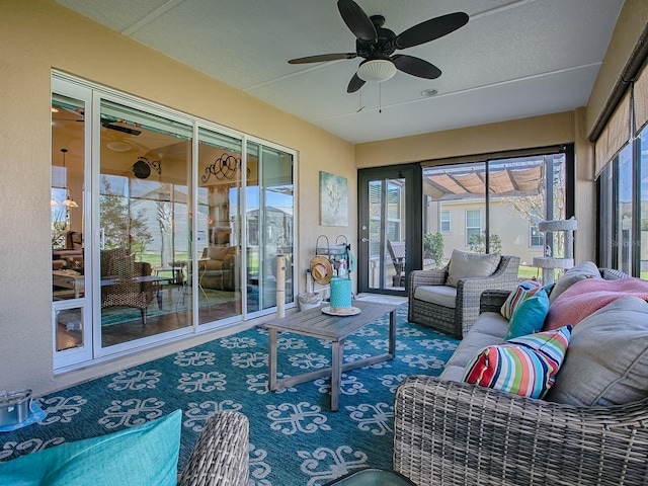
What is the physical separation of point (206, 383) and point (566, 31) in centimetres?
404

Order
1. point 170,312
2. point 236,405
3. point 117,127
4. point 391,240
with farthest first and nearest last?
point 391,240 > point 170,312 > point 117,127 > point 236,405

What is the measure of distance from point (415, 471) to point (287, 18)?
300 cm

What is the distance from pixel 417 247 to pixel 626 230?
2.89 metres

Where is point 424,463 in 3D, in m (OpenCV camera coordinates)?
(0.33, 0.72, 1.09)

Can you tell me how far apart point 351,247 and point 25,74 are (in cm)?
481

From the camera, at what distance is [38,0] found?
2.36m

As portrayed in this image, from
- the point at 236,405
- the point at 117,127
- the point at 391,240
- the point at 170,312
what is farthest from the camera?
the point at 391,240

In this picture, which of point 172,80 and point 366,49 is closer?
point 366,49

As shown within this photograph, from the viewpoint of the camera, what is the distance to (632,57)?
2326 millimetres

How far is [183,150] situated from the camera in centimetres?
373

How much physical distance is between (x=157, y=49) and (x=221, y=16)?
85 cm

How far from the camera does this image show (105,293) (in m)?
2.99

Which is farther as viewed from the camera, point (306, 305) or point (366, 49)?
point (306, 305)

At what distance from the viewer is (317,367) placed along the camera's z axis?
9.28ft

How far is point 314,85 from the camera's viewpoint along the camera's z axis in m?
3.81

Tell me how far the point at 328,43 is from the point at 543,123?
3.51m

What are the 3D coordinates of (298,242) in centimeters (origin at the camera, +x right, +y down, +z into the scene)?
(-38, -1, 492)

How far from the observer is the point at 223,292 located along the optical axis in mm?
4230

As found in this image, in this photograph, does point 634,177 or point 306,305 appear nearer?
point 634,177

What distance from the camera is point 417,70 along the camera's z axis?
8.94 ft

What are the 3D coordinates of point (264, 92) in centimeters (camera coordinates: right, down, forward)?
(-71, -180, 400)

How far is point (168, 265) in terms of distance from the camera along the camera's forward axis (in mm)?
3838
